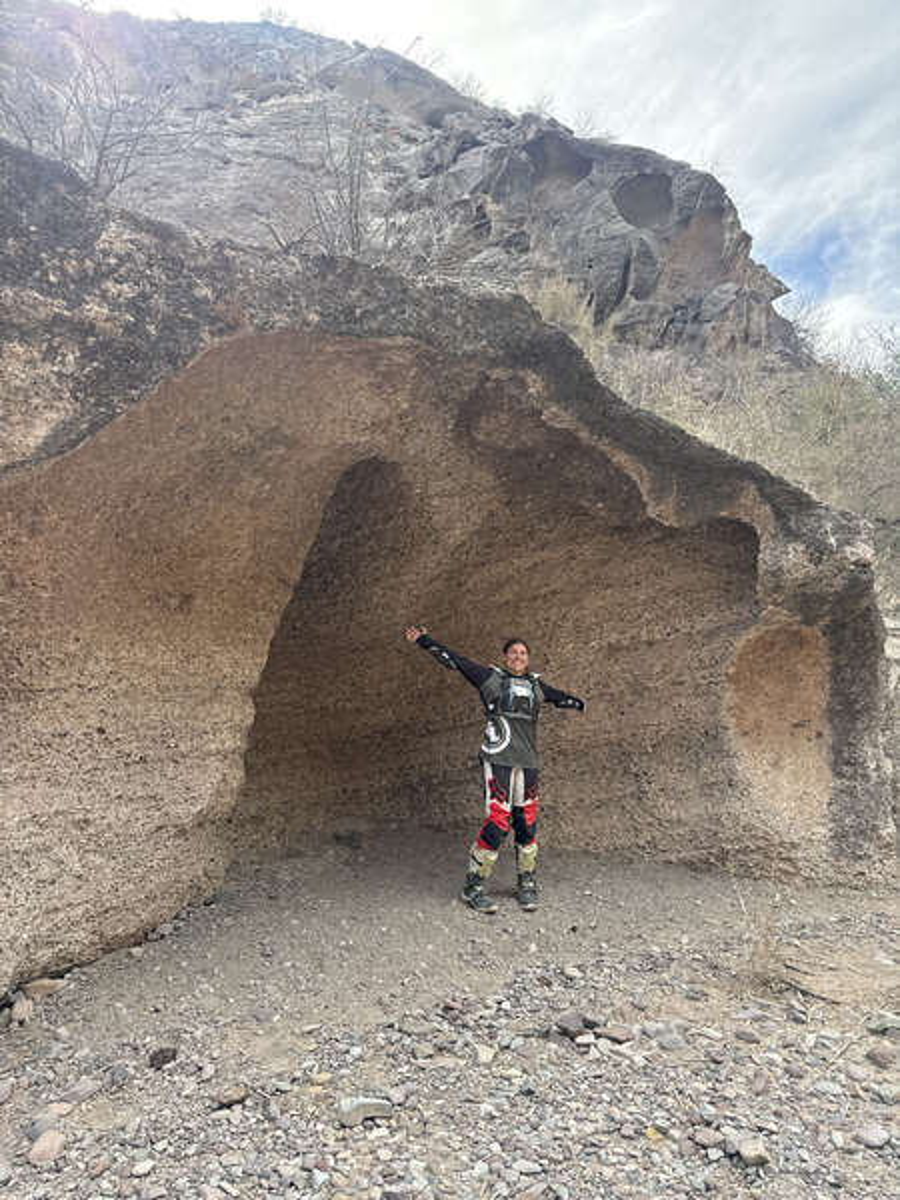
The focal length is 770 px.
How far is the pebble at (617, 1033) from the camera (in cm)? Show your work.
Edge pixels: (595, 1032), (634, 1038)
Physical span ≈ 12.3 cm
Span in pixels = √((634 − 595)² + (1038 − 1032)²) = 39 px
Distance from the camera = focal length × physical span / span in pixels = 770 × 12.3 / 39 = 242.8 cm
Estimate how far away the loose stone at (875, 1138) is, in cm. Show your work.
Edge pixels: (854, 1137), (890, 1137)
Physical span ≈ 8.8 cm
Span in pixels = 890 − 854 = 36 px
Distance from the camera = focal length × physical span / span in pixels = 770 × 8.8 / 36 = 188.2 cm
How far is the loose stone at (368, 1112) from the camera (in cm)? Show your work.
Edge pixels: (336, 1116), (392, 1104)
Physical span ≈ 15.2 cm
Span in pixels = √((392 − 336)² + (1116 − 1104)²) = 57 px
Distance from the camera = focal length × physical span / span in pixels = 770 × 15.2 / 57 = 205.3 cm
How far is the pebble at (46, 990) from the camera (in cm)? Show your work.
Edge pixels: (23, 993), (66, 982)
Physical span ≈ 15.3 cm
Span in pixels = √((66 − 23)² + (993 − 982)²) = 44 px
Distance from the camera = focal length × physical span / span in pixels = 770 × 15.3 / 44 = 267.8 cm
